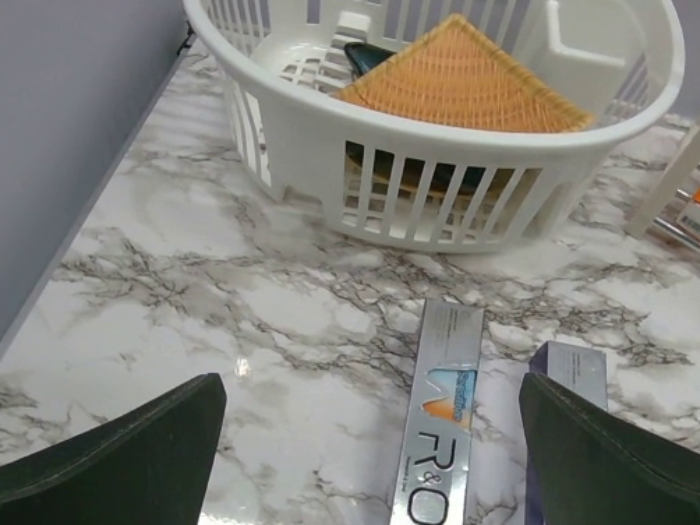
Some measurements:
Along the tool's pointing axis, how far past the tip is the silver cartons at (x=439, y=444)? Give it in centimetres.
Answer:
I'd say 9.0 centimetres.
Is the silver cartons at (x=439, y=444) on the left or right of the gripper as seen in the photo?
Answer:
Hmm, right.
